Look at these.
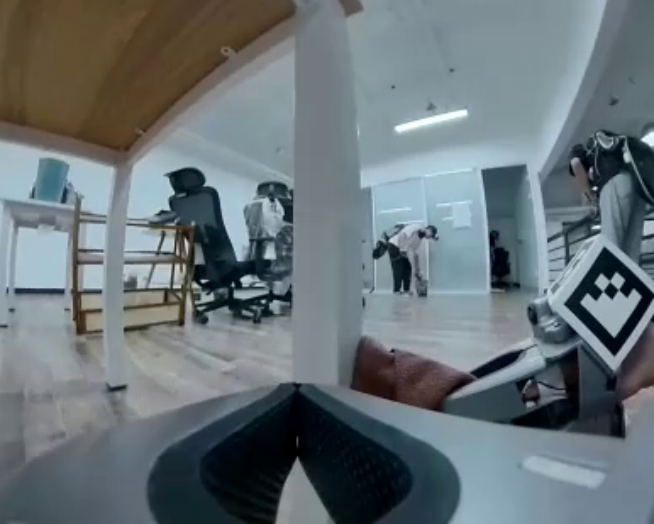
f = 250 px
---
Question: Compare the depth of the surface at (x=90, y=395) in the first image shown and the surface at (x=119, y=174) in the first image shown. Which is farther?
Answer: surface at (x=119, y=174) in the first image shown

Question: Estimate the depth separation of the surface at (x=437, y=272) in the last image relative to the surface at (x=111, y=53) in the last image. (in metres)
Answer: 4.47

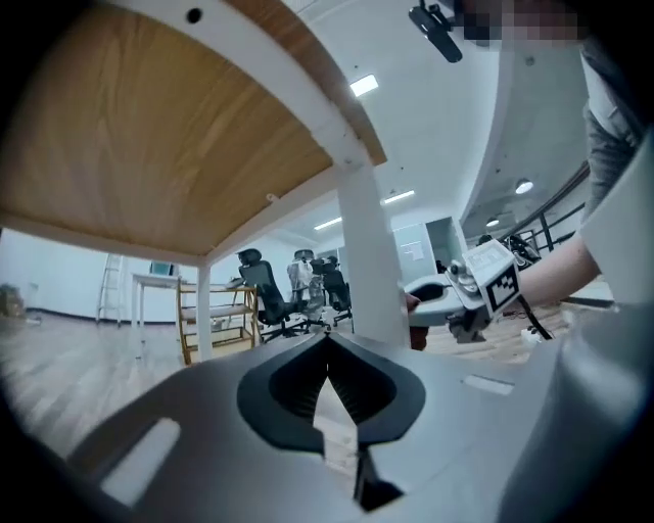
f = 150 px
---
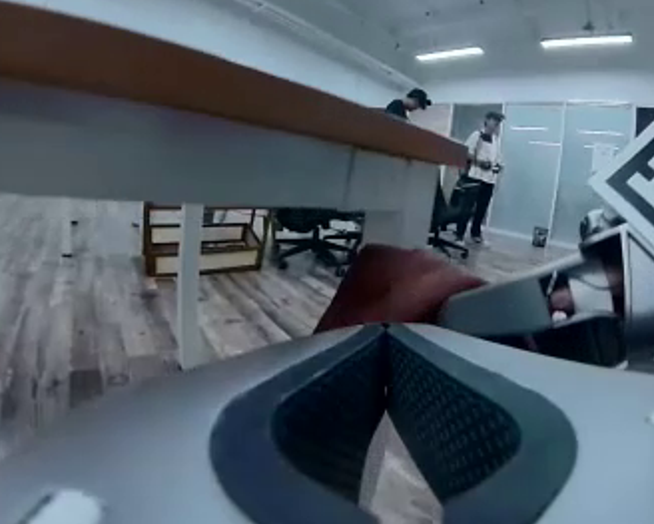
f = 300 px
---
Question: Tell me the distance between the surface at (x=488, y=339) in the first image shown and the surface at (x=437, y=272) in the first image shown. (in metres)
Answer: 3.72

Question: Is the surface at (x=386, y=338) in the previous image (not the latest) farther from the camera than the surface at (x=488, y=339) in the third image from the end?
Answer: nope

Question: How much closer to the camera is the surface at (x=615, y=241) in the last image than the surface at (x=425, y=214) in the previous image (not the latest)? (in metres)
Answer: 4.24

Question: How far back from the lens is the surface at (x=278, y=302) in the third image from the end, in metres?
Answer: 2.52

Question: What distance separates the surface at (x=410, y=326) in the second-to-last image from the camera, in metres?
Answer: 0.20

